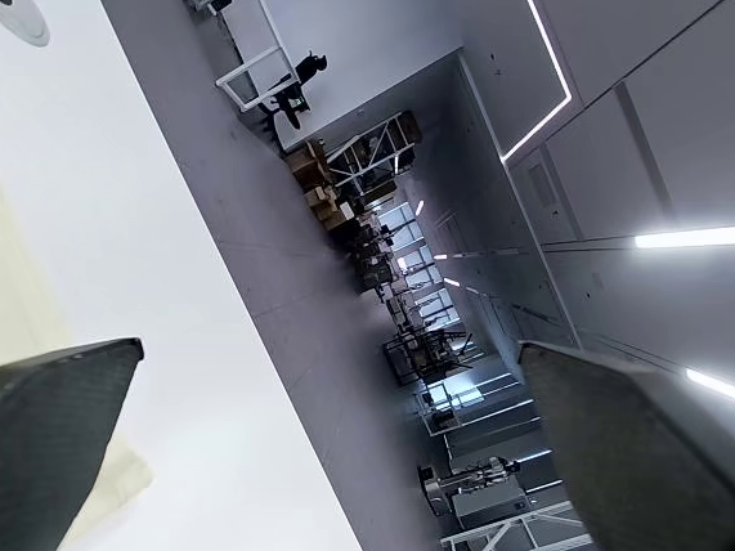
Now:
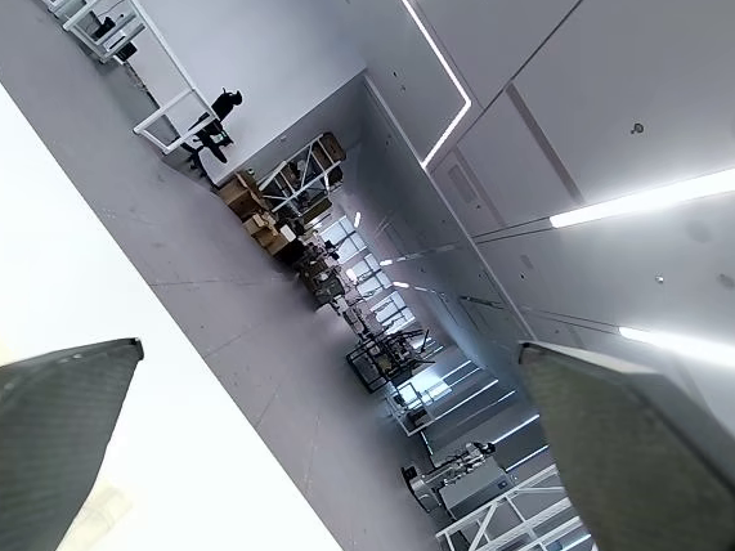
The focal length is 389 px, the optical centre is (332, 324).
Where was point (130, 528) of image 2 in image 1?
[148, 505]
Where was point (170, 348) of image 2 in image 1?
[222, 302]
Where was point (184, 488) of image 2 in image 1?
[214, 464]
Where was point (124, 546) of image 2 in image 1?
[137, 527]
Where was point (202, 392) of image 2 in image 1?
[248, 357]
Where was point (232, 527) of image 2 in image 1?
[259, 517]
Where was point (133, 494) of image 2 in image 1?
[157, 464]
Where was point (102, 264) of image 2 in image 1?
[165, 195]
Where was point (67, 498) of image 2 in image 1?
on the gripper
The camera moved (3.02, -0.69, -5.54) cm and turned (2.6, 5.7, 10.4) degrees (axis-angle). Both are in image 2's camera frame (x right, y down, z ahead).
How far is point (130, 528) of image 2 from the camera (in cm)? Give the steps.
In image 1: (148, 505)
Lens distortion: small
With the camera's turn undone = (148, 505) rotated by (-2.6, -5.7, -10.4) degrees = (134, 573)
Disparity in y = 573 − 528 = 45 px
Pixels from centre = 573 − 324 = 249 px
Depth = (focal length × move down − pixels from centre × move ahead) ÷ disparity = (389 × (-0.69) − 249 × (-5.54)) ÷ 45 = (-268.41 − (-1379.46)) ÷ 45 = 1111.05 ÷ 45 = 24.7 cm
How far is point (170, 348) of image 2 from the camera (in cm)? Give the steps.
In image 1: (222, 302)
Lens distortion: small
With the camera's turn undone = (222, 302) rotated by (-2.6, -5.7, -10.4) degrees = (178, 344)
Disparity in x = 178 − 170 = 8 px, too small to triangulate
Estimated depth ≈ 39.8 cm
